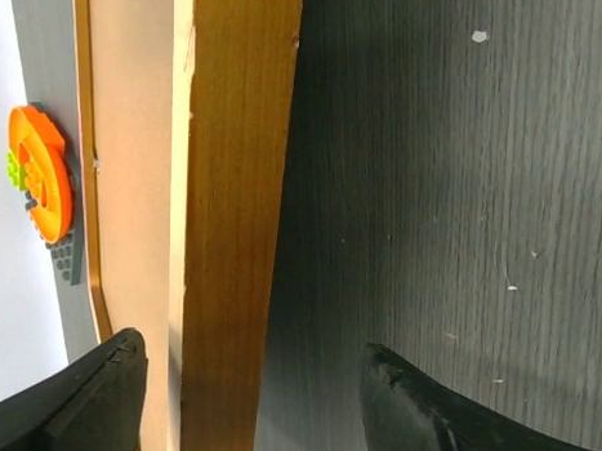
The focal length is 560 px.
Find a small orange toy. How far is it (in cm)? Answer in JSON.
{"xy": [36, 143], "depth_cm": 47.9}
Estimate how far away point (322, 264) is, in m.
0.26
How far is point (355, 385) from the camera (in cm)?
25.7
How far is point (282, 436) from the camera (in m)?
0.31
